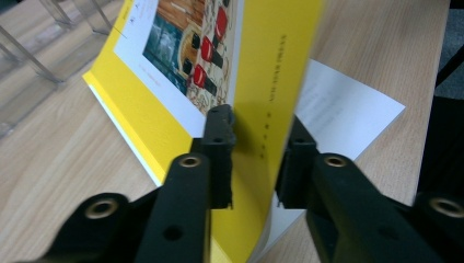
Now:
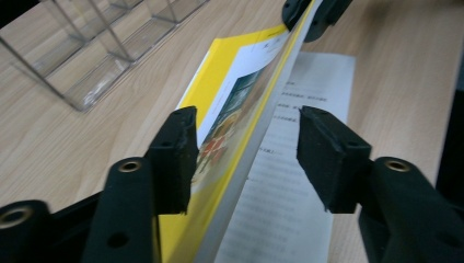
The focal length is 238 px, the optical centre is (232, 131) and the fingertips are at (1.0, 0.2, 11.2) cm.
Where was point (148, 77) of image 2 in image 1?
[76, 99]
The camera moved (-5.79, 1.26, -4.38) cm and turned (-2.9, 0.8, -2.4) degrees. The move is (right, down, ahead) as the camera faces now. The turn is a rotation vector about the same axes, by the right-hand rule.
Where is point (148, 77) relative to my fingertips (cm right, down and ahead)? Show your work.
Match in image 1: (76, 99)
Lens distortion: small
With the camera's turn undone = (76, 99) rotated by (2.9, -0.8, 2.4) degrees = (72, 80)
Parallax in x = 72 − 148 = -76 px
Pixels from centre = 72 − 232 = -160 px
Depth = (focal length × move right − pixels from centre × move ahead) / parallax = (238 × (-5.79) − (-160) × (-4.38)) / (-76) = (-1378.02 − 700.8) / (-76) = -2078.82 / (-76) = 27.4 cm
Right of the camera = (x − centre x) × depth / focal length = (148 − 232) × 27.4 / 238 = -9.7 cm
Down from the camera = (y − centre y) × depth / focal length = (77 − 131) × 27.4 / 238 = -6.2 cm
Offset = (right, down, depth) − fingertips = (-9.7, -6.2, 27.4) − (1.0, 0.2, 11.2) = (-10.7, -6.4, 16.2) cm
If I closed now, would that point be between the fingertips? no
